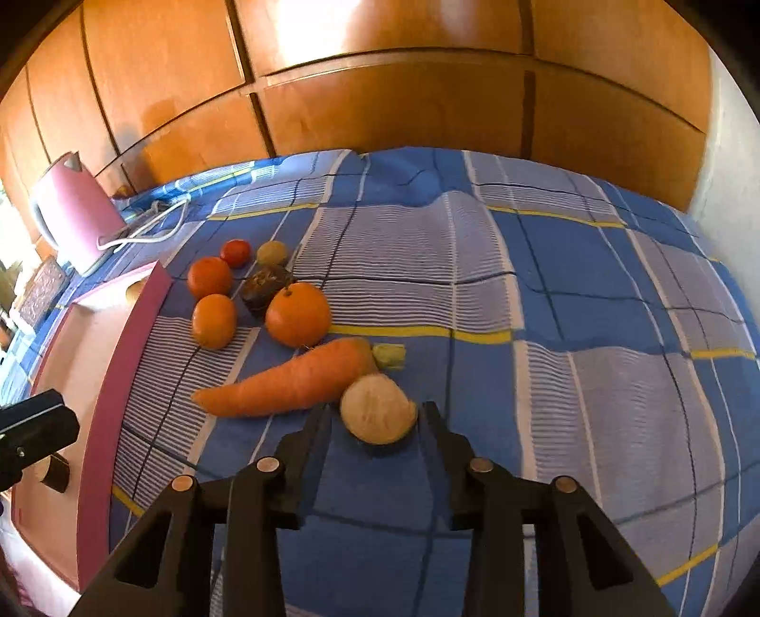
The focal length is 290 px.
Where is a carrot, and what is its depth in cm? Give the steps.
Location: (315, 378)
Endpoints: (279, 365), (295, 409)
Span in the image = √((295 − 279)² + (409 − 365)²) = 47 px
Physical span ≈ 2.3 cm
Distance from the camera = focal length × physical span / span in the image = 290 × 2.3 / 47 = 14.2 cm
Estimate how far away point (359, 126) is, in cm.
34.0
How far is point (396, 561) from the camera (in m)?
0.095
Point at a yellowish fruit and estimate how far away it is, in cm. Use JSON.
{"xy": [214, 315], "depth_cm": 17.2}
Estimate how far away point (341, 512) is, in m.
0.112
